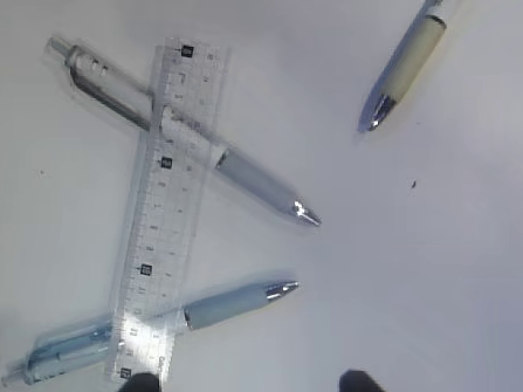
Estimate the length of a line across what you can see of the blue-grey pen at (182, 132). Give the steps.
Real size ≈ 15.1 cm
Edges: (48, 46), (321, 221)
Apparent size = √((321 - 48)² + (221 - 46)²) = 324 px
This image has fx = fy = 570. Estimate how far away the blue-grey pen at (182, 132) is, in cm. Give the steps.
Depth = focal length × real size / apparent size = 570 × 15.1 / 324 = 26.6 cm
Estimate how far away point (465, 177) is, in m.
0.273
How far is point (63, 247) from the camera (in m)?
0.279
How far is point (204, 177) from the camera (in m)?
0.270
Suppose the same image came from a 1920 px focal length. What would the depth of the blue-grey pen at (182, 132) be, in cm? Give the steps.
Depth = focal length × real size / apparent size = 1920 × 15.1 / 324 = 89.5 cm
